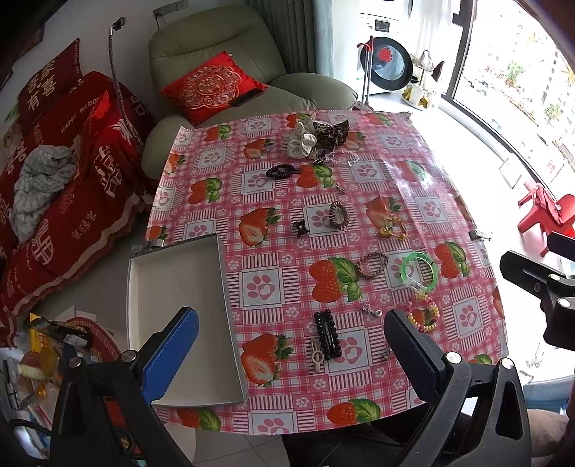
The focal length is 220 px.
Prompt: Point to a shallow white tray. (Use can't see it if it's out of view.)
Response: [172, 272]

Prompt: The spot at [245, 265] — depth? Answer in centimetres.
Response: about 39.3 cm

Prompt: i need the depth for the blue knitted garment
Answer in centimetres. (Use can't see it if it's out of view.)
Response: can't see it

